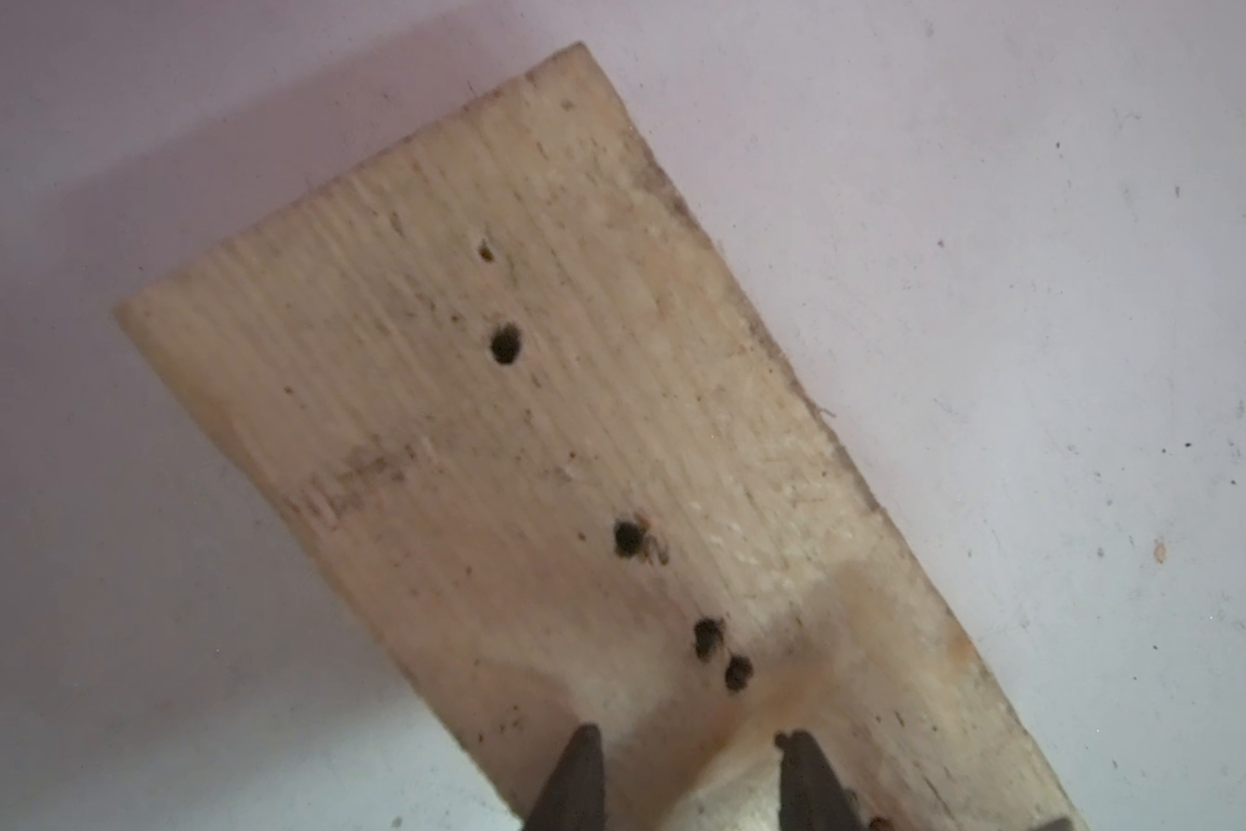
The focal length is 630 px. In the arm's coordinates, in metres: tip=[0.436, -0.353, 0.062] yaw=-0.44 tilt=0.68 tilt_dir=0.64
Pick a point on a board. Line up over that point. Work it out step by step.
Board: at (467, 404)
Going straight down, the gripper lands at: (666, 740)
Offset right in the picture ≈ -0.033 m
Offset up in the picture ≈ 0.052 m
Picture right, in the arm's axes = (cos(yaw), sin(yaw)) = (cos(-0.44), sin(-0.44)) = (0.905, -0.426)
Picture up, in the arm's axes = (-sin(yaw), cos(yaw)) = (0.426, 0.905)
Move = offset right × picture right + offset up × picture up = -0.033 × (0.905, -0.426) + 0.052 × (0.426, 0.905) = (-0.008, 0.061) m
Goal = tip + move = (0.436, -0.353) + (-0.008, 0.061) = (0.428, -0.292) m
Distance to move = √((-0.008)² + 0.061²) = 0.062 m
Lined up already (within 0.02 m)? 0.062 ≥ 0.02, so no
